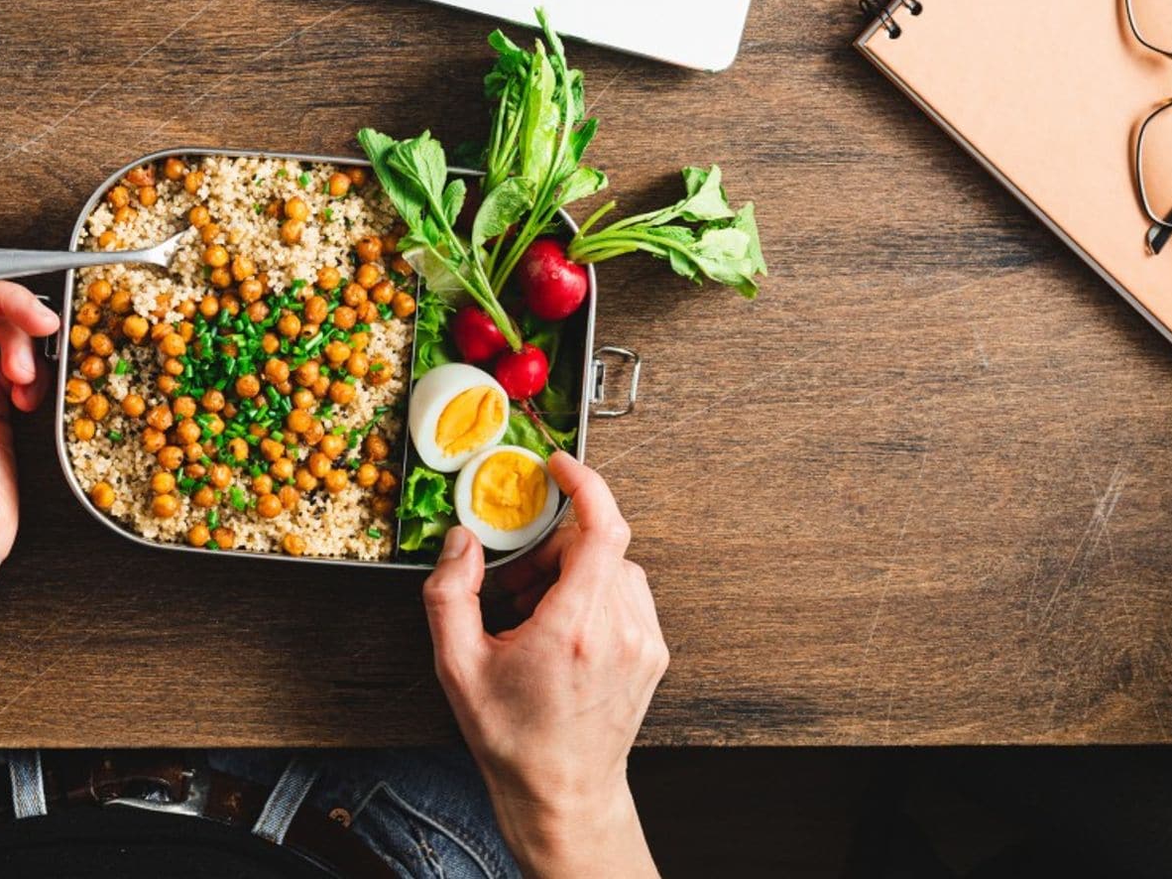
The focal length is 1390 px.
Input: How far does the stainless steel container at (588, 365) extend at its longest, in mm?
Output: 228
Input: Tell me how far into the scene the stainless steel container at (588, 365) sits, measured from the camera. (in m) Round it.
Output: 0.51
